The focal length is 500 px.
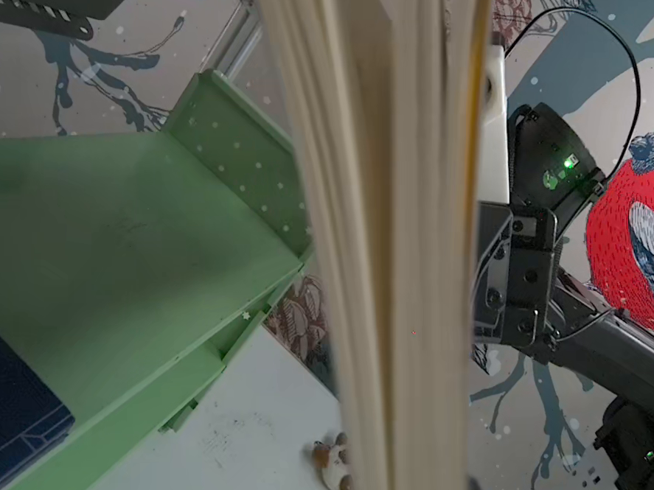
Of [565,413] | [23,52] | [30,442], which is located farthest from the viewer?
[565,413]

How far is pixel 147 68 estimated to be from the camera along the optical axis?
81.5cm

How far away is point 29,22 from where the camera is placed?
0.418m

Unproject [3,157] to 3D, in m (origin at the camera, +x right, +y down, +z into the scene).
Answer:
(-0.214, -0.058, 0.385)

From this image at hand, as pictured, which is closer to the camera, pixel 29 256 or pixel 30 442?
pixel 30 442

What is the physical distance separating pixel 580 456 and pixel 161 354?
0.750 meters

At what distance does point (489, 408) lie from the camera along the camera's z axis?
32.92 inches

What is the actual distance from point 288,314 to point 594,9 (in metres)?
0.696

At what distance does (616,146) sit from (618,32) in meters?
0.152

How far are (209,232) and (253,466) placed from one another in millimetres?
350

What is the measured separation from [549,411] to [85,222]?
28.88 inches

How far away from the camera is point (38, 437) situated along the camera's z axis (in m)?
0.241

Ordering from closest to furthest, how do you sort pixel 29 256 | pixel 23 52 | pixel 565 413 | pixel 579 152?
pixel 579 152, pixel 29 256, pixel 23 52, pixel 565 413

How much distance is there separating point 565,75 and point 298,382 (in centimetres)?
61.8

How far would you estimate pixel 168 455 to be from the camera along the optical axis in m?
0.632

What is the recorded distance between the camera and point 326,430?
81.1 centimetres

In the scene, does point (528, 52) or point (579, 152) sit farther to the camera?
point (528, 52)

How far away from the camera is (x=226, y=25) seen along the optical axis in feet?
2.830

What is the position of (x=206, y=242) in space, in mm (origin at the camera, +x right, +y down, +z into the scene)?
(-98, -4, 456)

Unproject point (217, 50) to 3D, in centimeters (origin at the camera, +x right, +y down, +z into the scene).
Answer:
(-17.8, -31.2, 88.3)

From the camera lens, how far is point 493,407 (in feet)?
2.732

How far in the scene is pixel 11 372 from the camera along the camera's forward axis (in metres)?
0.250

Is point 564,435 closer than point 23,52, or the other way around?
point 23,52
